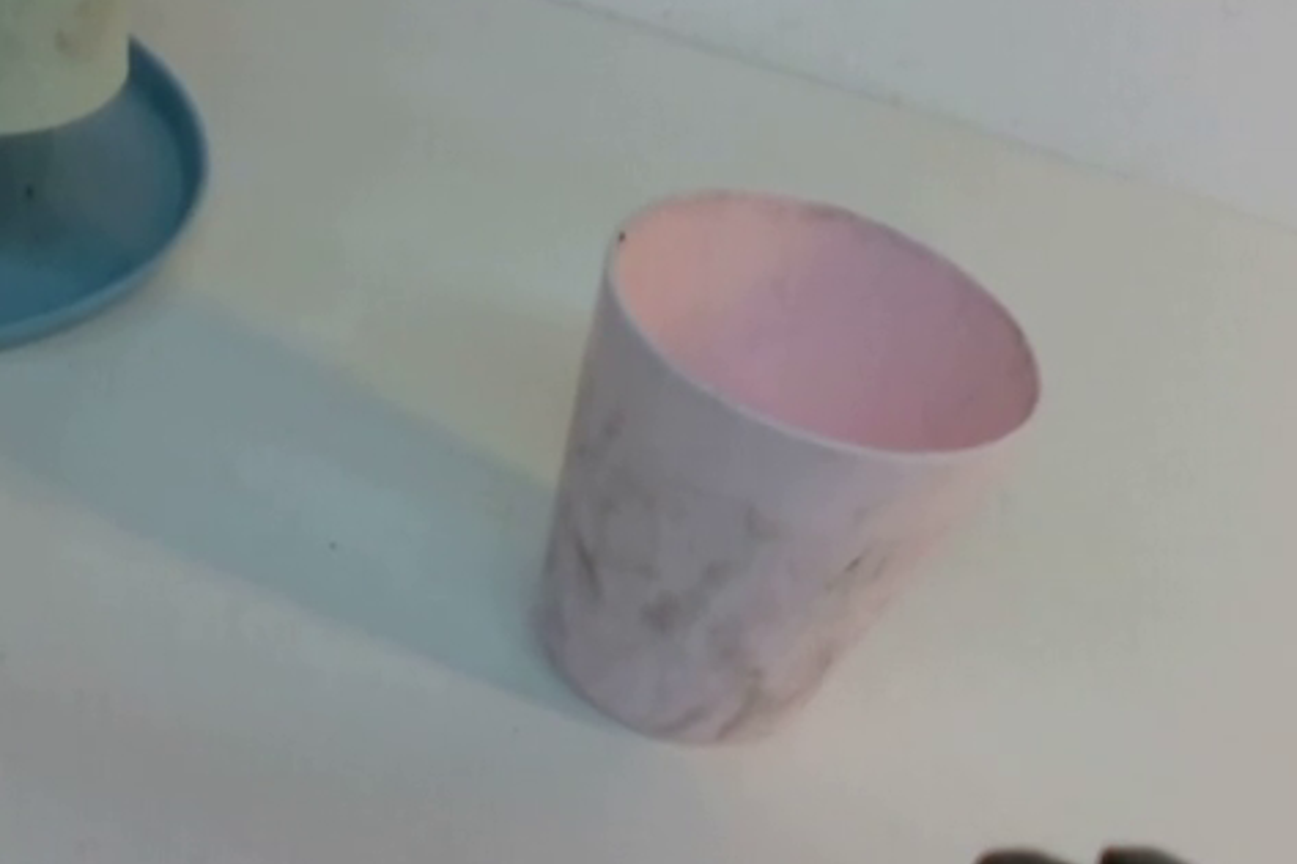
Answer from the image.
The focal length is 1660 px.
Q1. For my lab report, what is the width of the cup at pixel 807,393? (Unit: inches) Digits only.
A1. 2.6

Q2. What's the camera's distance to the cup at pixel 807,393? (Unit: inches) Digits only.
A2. 13.0

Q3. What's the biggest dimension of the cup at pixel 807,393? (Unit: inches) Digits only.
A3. 3.9

